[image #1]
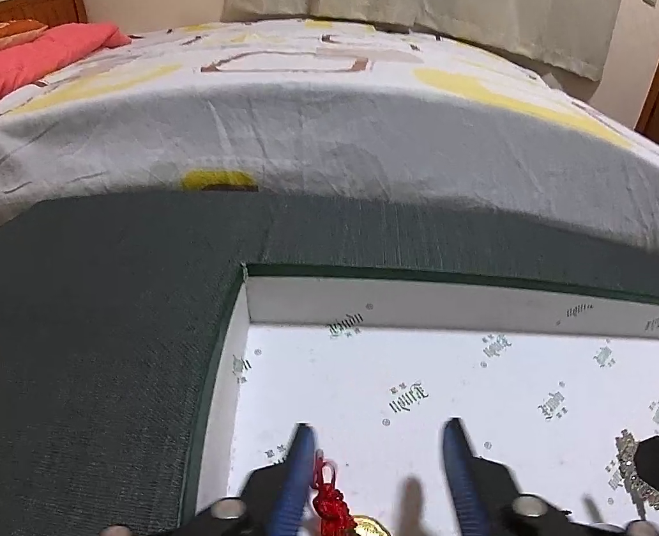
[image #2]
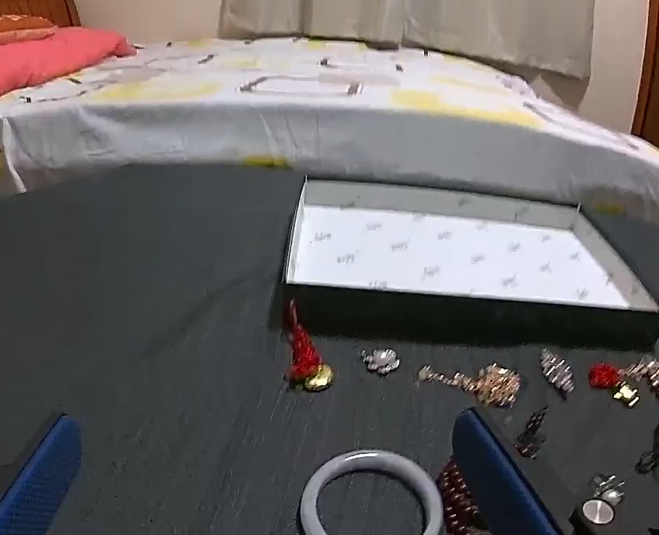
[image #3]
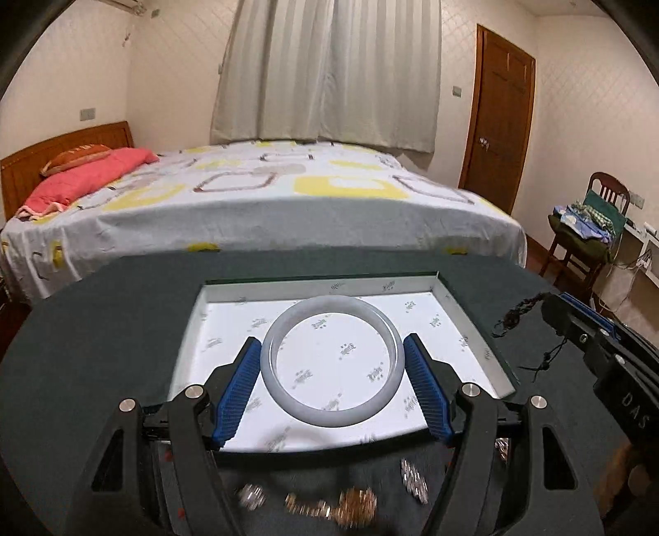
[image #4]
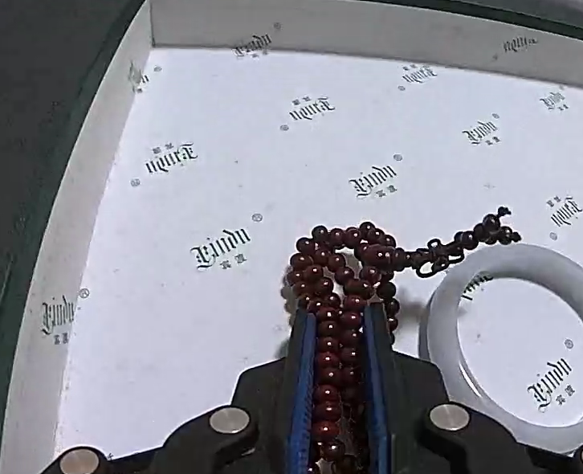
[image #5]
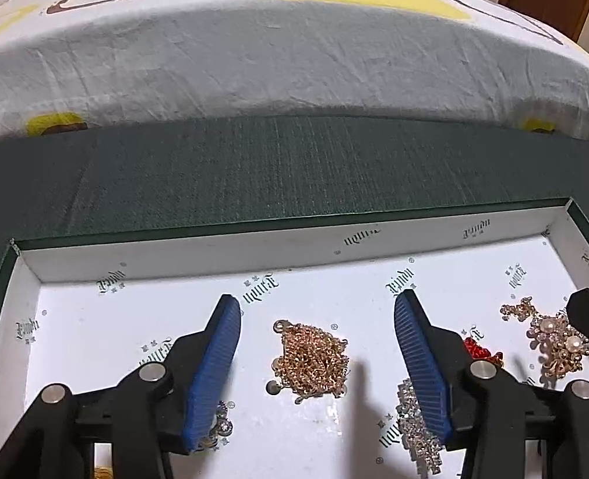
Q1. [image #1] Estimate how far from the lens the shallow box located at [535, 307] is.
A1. Roughly 183 millimetres from the viewpoint.

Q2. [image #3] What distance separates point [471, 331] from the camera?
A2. Its depth is about 272 millimetres.

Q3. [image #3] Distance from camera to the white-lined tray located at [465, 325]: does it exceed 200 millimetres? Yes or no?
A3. yes

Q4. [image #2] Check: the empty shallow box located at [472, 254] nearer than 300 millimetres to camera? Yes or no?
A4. no

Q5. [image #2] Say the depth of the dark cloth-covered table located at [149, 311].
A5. It's about 328 millimetres away.

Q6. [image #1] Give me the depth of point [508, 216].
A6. Point [508, 216] sits about 354 millimetres away.

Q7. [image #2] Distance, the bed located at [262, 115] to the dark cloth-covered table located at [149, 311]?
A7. My estimate is 439 millimetres.

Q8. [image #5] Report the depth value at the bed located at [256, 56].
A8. Its depth is about 289 millimetres.

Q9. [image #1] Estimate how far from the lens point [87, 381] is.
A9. It's roughly 164 millimetres from the lens.

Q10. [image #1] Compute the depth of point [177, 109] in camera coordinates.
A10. Point [177, 109] sits about 349 millimetres away.

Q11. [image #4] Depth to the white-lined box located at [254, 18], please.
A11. I'd estimate 202 millimetres.

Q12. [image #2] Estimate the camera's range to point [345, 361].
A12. About 298 millimetres from the camera.

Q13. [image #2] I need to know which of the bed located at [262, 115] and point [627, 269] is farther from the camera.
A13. That's the bed located at [262, 115].

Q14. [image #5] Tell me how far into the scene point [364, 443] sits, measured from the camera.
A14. Looks like 130 millimetres.

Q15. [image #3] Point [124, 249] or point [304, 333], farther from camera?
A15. Point [124, 249] is deeper.

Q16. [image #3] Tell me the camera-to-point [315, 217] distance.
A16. Roughly 492 millimetres from the viewpoint.

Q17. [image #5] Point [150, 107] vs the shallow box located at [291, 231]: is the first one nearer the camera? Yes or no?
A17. no

